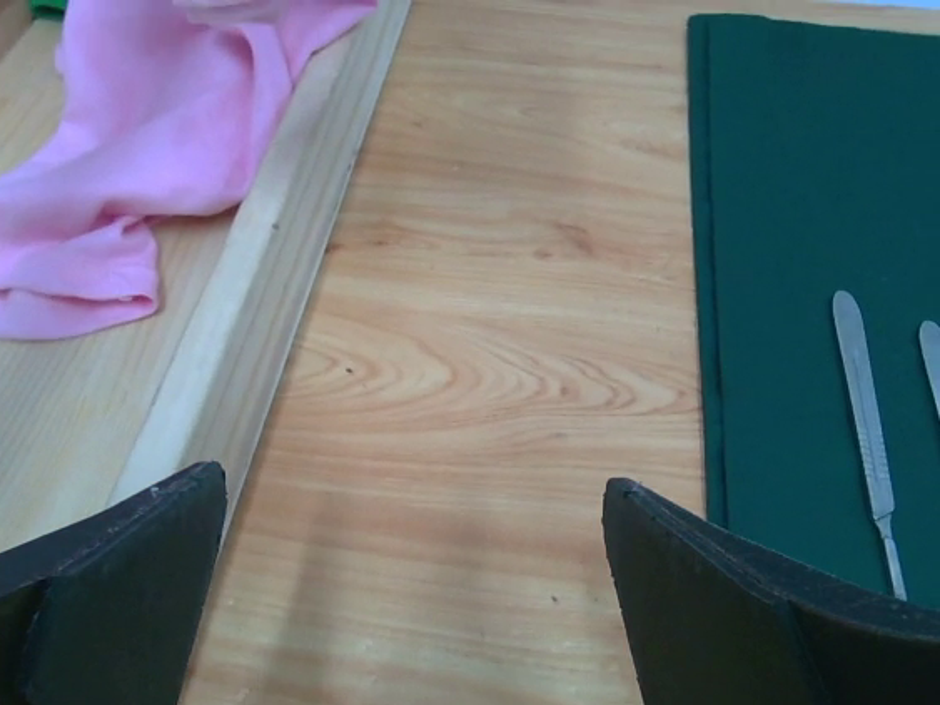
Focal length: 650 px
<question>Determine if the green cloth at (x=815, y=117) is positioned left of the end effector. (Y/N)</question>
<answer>N</answer>
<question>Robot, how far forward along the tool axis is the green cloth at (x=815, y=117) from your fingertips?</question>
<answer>259 millimetres</answer>
